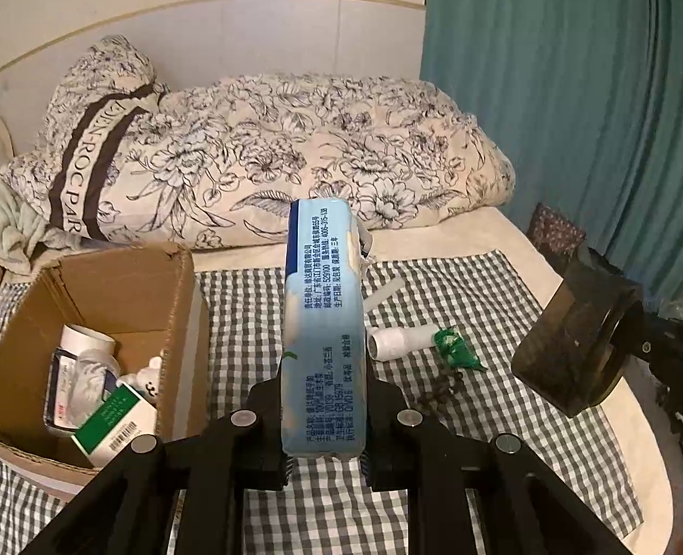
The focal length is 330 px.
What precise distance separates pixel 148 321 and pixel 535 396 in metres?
0.557

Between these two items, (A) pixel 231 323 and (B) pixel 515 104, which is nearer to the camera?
(A) pixel 231 323

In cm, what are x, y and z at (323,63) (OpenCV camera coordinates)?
(-5.8, -80.1, 104.0)

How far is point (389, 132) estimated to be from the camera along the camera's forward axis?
69.3 cm

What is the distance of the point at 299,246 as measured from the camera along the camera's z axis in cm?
8.8

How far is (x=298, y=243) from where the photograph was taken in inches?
3.50

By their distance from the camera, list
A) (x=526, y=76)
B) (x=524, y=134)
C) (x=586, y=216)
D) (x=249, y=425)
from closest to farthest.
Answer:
(x=249, y=425) < (x=526, y=76) < (x=524, y=134) < (x=586, y=216)

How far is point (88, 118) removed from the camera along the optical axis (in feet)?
1.517

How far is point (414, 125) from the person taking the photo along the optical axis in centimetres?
70.4

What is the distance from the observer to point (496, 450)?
6.5 centimetres

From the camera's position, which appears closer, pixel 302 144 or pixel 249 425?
pixel 249 425

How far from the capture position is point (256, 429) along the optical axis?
0.074 m

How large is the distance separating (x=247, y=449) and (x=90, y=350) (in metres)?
0.373

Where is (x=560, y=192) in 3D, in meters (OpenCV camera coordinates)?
(1.336, -0.502, 1.614)

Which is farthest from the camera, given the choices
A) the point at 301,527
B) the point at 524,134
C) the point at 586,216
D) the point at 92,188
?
the point at 586,216

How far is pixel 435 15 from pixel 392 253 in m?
1.091

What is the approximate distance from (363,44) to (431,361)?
1141mm

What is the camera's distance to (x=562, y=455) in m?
0.302

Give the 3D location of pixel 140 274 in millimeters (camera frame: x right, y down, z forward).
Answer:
(-254, -3, 361)

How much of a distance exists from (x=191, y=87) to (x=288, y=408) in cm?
133.1

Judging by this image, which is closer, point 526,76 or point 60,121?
point 60,121

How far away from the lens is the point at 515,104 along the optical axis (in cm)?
124.0

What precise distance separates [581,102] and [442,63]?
2.878ft
